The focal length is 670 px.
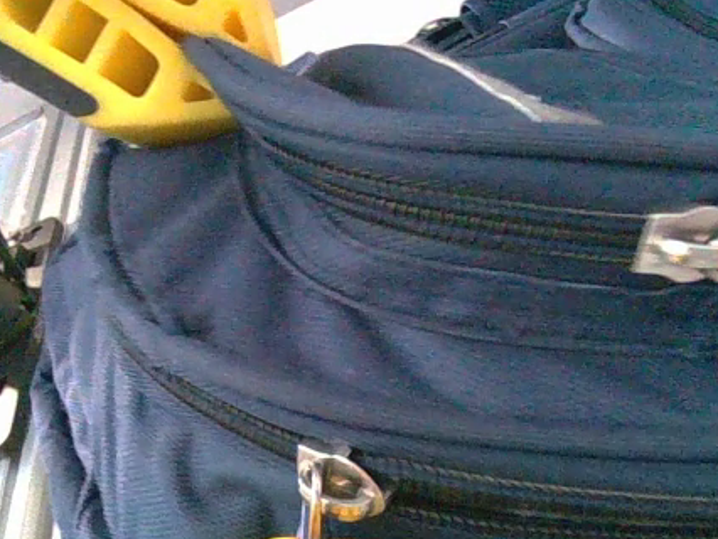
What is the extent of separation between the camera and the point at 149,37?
0.447 feet

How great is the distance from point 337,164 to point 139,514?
0.067 meters

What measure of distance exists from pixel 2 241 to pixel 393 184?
39.1 centimetres

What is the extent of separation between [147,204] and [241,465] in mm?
64

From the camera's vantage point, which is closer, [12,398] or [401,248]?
[401,248]

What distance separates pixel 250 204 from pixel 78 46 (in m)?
0.052

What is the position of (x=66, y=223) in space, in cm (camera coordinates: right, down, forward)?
(-21.6, -3.5, 47.8)

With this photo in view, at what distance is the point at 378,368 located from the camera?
100mm

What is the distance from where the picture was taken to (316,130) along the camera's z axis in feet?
0.321

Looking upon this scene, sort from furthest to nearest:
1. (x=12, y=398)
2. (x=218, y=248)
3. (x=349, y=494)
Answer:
(x=12, y=398)
(x=218, y=248)
(x=349, y=494)

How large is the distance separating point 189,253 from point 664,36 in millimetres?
227

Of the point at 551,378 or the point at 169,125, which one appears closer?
the point at 551,378

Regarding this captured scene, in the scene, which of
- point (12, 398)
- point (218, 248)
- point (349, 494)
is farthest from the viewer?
point (12, 398)

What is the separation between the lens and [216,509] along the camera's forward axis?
0.100 m

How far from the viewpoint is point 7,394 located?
0.358 meters

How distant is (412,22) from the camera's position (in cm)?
47.7

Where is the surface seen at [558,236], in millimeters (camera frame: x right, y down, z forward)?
(28, -4, 96)

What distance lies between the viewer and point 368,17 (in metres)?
0.505

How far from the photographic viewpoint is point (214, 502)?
0.329ft

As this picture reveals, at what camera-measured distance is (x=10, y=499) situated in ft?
1.040

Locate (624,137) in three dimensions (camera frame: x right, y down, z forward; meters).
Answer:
(0.034, -0.017, 0.091)

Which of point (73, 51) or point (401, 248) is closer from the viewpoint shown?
point (401, 248)

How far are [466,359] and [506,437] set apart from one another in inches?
0.54
